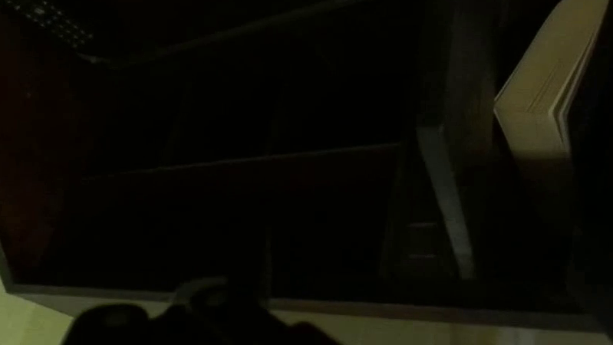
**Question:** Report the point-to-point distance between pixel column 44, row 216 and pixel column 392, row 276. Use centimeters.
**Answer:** 37

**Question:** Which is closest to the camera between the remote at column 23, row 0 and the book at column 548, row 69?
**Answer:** book

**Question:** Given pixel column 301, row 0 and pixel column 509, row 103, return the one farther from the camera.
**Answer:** pixel column 301, row 0

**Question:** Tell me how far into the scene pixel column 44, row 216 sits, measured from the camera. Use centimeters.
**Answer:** 54

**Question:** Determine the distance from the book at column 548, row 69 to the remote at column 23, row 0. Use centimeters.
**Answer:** 44

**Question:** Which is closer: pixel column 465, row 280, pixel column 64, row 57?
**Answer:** pixel column 465, row 280

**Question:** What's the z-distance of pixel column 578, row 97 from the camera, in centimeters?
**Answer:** 36

